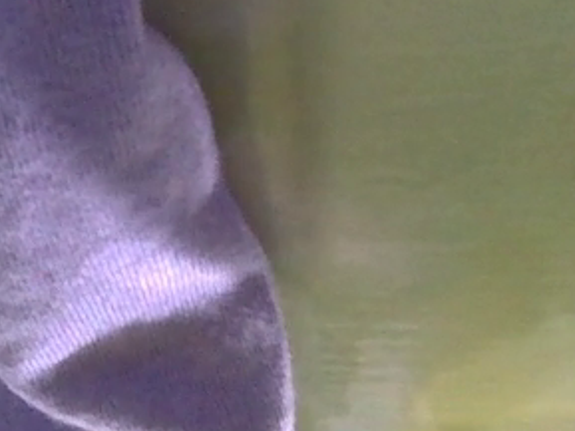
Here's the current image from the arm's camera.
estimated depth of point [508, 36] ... 2.8 in.
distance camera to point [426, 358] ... 3.7 in.
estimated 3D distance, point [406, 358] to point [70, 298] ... 1.6 in.
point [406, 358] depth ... 3.8 in.
